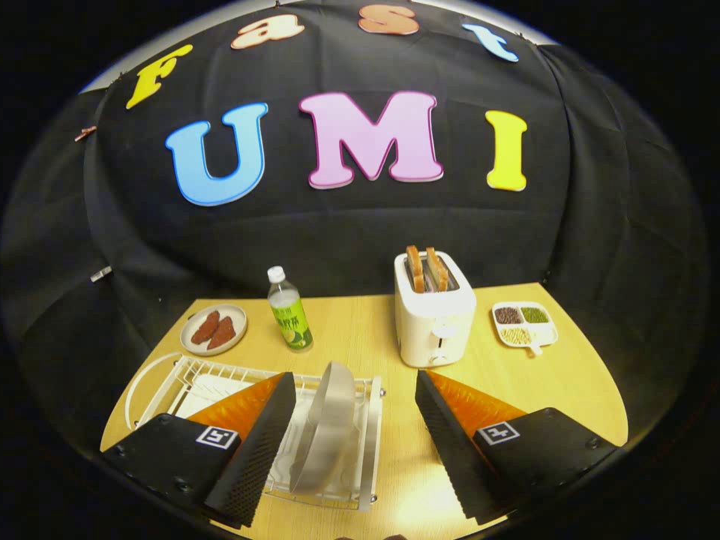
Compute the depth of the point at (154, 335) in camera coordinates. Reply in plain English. The z-distance from the camera to the point at (154, 335) is 0.660 m.
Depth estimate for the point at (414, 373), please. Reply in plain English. The point at (414, 373) lies at roughly 0.409 m from the camera.
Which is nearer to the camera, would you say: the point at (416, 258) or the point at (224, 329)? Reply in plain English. Of the point at (416, 258) and the point at (224, 329), the shallower in depth is the point at (416, 258).
